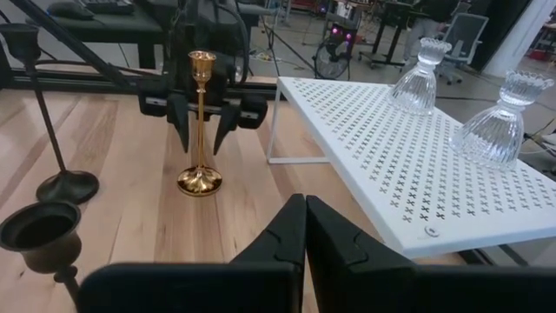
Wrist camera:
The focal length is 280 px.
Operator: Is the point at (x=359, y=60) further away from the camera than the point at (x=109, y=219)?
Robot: yes
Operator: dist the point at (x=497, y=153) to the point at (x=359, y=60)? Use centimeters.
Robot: 440.3
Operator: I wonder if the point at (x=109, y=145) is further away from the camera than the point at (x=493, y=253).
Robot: yes
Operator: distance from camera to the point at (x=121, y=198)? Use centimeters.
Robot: 37.5
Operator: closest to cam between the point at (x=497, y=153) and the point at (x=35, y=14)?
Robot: point at (x=497, y=153)
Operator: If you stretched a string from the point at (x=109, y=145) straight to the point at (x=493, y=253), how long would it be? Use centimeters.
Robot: 59.0
